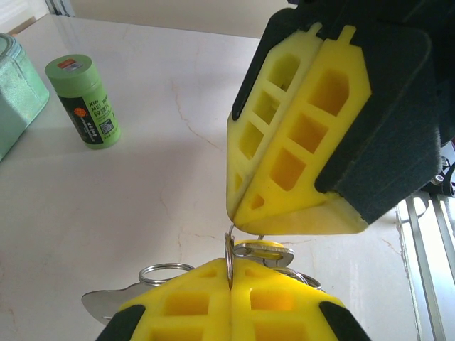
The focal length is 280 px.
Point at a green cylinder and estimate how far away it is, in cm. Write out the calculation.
Pixel: (72, 74)
Endpoints: (63, 56), (111, 144)
Size in the image = sqrt((111 - 63)^2 + (144 - 56)^2) = 100 px
Actual size ≈ 11.3 cm
Depth = focal length * actual size / size in the image = 280 * 11.3 / 100 = 31.6 cm
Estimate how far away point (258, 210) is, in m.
0.085
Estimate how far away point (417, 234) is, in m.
0.294
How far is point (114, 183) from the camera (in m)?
0.333
